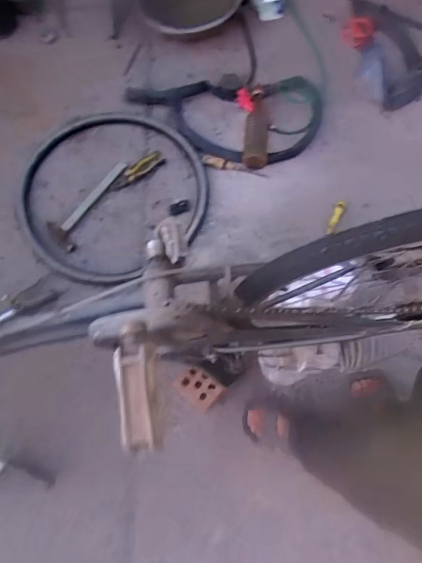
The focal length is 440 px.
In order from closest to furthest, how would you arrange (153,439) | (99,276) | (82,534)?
1. (153,439)
2. (82,534)
3. (99,276)

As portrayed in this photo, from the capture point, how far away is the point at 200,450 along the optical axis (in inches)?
46.17

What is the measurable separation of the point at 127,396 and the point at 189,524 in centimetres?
92.2

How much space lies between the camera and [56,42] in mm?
1590

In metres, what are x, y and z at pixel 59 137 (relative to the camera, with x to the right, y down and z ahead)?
(-0.499, -0.475, 1.446)

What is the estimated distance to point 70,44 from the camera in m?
1.608

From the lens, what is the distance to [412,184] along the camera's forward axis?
4.600ft

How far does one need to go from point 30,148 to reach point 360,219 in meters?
1.088

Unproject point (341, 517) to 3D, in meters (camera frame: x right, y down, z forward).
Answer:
(0.328, 0.593, 1.097)

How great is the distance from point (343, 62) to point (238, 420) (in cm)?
126.7

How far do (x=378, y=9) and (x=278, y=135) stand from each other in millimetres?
672

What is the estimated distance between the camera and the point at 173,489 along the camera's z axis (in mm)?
1148

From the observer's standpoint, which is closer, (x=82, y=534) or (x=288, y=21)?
(x=82, y=534)

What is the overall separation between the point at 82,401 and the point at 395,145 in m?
1.271

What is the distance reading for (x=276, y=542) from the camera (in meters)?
1.086

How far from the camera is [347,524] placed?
1089mm

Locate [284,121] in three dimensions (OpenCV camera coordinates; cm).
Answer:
(24.9, -53.6, 146.2)

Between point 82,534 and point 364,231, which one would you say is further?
point 82,534

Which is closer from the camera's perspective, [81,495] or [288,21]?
[81,495]

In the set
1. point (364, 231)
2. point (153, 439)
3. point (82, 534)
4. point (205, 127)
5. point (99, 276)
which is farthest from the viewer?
point (205, 127)

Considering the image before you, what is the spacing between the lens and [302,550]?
1073 millimetres

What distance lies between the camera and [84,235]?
54.26 inches

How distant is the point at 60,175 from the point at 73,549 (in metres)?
1.097
